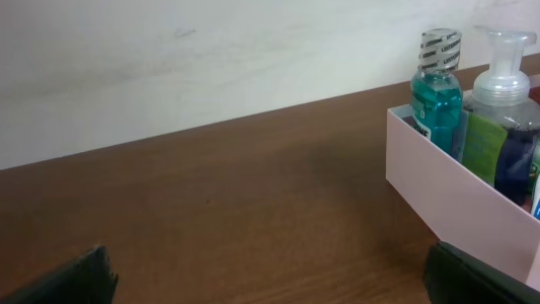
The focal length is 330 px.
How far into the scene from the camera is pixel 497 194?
0.218 meters

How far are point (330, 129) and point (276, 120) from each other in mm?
110

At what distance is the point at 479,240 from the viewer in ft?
0.817

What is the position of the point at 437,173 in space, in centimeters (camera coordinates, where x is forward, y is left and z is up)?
(28.7, -14.7, -1.9)

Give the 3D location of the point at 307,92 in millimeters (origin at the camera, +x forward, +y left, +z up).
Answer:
(628, -72, 114)

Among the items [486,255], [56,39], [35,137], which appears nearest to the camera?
[486,255]

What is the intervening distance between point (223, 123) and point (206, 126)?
0.033 m

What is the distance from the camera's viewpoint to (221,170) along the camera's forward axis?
47.6cm

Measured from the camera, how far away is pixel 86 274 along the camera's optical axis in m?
0.083

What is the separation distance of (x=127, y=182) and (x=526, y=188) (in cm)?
49.5

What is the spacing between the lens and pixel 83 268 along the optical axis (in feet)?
0.269

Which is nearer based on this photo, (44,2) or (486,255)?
(486,255)

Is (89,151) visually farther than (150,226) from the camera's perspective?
Yes

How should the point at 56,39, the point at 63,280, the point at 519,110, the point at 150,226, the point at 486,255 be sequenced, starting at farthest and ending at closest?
1. the point at 56,39
2. the point at 150,226
3. the point at 519,110
4. the point at 486,255
5. the point at 63,280

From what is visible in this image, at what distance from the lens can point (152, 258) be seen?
1.145 ft

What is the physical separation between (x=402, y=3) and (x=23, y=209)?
697 mm

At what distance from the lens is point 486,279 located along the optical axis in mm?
70

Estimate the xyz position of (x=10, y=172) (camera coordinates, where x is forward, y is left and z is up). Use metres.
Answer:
(0.586, 0.463, -0.037)

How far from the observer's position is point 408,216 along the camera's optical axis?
340 mm

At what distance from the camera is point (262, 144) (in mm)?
525

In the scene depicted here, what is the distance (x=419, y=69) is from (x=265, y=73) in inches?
13.38

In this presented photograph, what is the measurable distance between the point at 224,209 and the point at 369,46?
41.4 cm

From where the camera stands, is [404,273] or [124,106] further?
[124,106]
